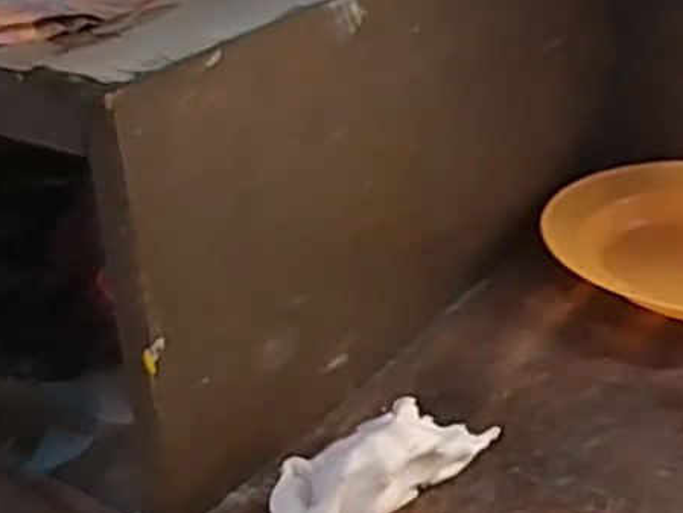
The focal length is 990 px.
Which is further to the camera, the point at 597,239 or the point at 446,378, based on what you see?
the point at 597,239

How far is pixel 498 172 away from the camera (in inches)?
27.01

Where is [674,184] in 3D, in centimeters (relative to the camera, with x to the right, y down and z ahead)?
(23.2, -5.2, 72.6)

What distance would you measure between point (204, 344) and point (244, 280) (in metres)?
0.038

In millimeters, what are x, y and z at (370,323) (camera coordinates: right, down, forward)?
(16, 40, 605)

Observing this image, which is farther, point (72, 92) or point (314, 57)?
point (314, 57)

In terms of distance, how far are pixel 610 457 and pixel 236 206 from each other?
0.811 feet

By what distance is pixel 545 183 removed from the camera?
0.732m

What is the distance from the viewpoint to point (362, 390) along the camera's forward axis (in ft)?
1.986

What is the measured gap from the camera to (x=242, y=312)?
1.629 feet

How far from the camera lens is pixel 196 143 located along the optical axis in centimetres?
43.1

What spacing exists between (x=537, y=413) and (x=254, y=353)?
0.560ft

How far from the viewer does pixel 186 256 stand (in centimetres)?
44.8

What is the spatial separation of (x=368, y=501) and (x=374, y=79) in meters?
0.222

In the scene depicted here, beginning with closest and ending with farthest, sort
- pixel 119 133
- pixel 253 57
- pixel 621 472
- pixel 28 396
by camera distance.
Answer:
pixel 119 133 → pixel 253 57 → pixel 621 472 → pixel 28 396

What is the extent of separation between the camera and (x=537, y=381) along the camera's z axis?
61.0 centimetres

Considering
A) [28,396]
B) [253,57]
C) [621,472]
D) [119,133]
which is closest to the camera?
[119,133]

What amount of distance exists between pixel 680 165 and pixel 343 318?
0.996 feet

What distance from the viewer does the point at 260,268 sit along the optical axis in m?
0.498

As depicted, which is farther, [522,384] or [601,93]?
[601,93]

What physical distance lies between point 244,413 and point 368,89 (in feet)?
0.615

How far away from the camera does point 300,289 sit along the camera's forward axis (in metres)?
0.533

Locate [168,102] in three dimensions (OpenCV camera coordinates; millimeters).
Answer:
(-75, -66, 413)
